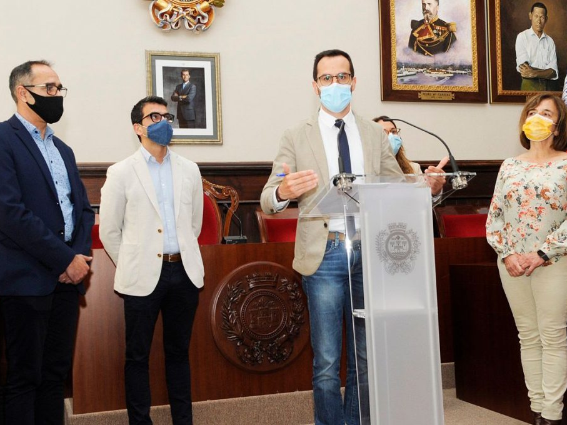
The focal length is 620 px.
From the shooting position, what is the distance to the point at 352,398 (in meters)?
2.17

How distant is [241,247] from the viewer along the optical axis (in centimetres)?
312

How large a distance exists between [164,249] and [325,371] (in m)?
0.96

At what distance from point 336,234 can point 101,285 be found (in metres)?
1.37

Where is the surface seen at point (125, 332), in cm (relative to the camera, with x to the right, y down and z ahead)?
(-74, 56, 287)

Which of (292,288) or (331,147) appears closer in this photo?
(331,147)

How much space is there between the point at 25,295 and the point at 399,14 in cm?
399

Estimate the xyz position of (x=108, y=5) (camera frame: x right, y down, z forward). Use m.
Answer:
(-1.29, -1.53, 4.54)

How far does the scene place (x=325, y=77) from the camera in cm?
222

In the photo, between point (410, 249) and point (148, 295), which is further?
point (148, 295)

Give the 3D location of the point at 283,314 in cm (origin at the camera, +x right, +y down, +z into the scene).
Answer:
(0, 51, 311)

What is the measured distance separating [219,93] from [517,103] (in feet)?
8.64

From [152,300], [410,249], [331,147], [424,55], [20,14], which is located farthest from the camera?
[424,55]

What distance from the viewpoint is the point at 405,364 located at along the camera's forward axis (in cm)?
183

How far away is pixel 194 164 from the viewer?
2.93 meters

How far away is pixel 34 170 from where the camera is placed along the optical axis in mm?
2346

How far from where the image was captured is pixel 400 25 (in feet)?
16.9

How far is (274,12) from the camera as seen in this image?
4886 mm

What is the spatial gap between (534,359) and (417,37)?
10.5 feet

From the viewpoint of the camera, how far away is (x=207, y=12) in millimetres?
4665

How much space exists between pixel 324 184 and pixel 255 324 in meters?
1.14

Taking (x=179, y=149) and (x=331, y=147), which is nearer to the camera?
(x=331, y=147)

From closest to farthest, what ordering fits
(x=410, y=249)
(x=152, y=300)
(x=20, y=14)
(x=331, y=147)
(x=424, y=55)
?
(x=410, y=249)
(x=331, y=147)
(x=152, y=300)
(x=20, y=14)
(x=424, y=55)
